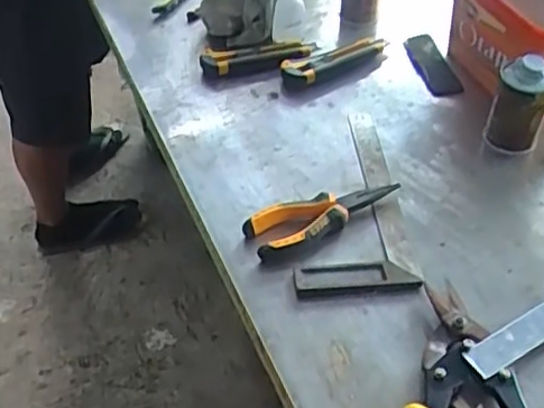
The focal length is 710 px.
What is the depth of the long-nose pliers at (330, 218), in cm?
68.4
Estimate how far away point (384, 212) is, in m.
0.708
